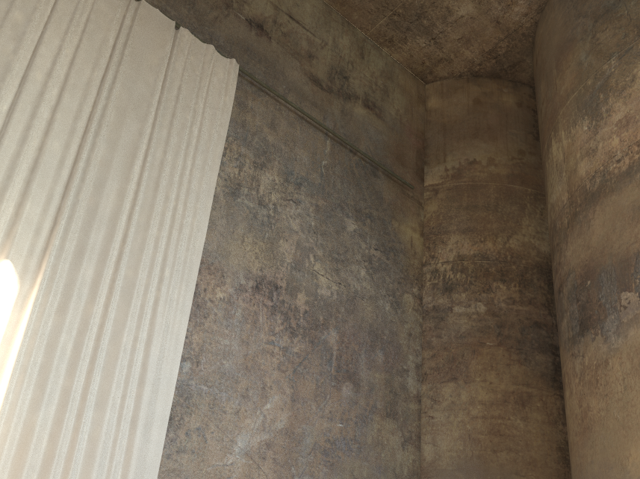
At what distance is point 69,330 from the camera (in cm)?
627

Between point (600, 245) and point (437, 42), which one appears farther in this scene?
point (437, 42)

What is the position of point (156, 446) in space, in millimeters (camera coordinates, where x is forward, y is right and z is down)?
(6323, -1637, 2057)

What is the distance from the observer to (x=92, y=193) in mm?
7124

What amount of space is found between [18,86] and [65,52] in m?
0.80

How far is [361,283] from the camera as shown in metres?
9.63

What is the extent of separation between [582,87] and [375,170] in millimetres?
3248

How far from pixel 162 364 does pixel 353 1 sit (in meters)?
7.79

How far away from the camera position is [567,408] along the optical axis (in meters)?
8.40

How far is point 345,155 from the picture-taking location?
419 inches

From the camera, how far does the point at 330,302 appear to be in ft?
29.6

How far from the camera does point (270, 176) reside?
9295 mm

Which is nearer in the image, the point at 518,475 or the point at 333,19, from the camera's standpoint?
the point at 518,475

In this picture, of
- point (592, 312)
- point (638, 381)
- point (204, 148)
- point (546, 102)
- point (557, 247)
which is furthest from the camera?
point (546, 102)

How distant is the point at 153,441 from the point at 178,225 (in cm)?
254

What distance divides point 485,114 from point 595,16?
108 inches

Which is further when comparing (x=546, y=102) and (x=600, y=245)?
(x=546, y=102)

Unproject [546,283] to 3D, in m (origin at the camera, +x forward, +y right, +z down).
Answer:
(10.49, 3.60, 0.70)

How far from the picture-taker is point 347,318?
9.13 metres

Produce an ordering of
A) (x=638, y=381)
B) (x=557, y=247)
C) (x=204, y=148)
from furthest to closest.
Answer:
(x=557, y=247) > (x=204, y=148) > (x=638, y=381)

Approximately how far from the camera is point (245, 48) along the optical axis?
10083 mm

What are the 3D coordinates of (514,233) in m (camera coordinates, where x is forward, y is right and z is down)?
(10.93, 3.19, -0.09)

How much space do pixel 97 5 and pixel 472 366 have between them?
6.83 metres
